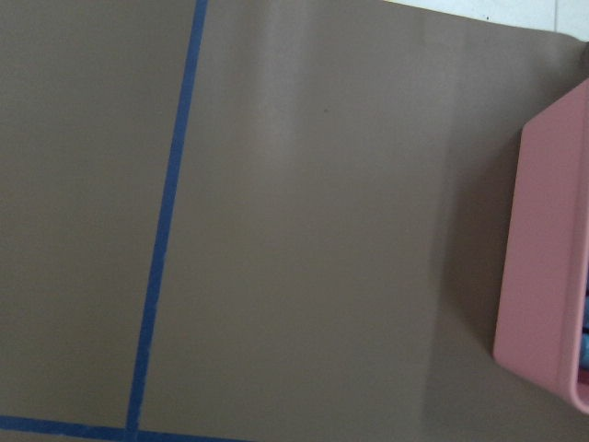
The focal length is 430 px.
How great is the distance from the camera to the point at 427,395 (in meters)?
0.355

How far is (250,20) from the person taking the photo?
1.246 ft

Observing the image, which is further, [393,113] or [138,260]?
[393,113]

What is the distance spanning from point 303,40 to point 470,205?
0.209 metres

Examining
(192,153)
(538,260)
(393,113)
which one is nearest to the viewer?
(538,260)

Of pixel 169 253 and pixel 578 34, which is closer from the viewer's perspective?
pixel 169 253

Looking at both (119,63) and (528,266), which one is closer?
(528,266)

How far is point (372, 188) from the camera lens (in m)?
0.373

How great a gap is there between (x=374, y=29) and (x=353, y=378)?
0.307 meters

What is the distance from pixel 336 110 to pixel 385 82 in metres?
0.053

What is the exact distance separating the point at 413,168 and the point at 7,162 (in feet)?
1.107

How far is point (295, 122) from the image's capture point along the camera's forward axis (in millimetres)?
372

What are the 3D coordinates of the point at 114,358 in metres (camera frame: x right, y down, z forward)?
(-0.140, 0.105, 0.333)

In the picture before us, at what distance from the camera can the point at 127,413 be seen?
1.081ft

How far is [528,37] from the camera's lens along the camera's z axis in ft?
1.328

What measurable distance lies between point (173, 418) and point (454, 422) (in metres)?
0.228

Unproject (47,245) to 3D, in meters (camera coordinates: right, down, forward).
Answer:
(-0.196, 0.017, 0.338)

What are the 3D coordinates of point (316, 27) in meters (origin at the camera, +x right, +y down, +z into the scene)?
(0.019, -0.177, 0.386)

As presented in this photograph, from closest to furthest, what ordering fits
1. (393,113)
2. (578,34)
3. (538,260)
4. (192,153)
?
(538,260)
(192,153)
(393,113)
(578,34)

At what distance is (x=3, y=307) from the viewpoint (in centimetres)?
32.9

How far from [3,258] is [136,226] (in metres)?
0.104

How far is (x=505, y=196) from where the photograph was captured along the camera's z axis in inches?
15.11

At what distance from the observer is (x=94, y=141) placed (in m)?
0.352
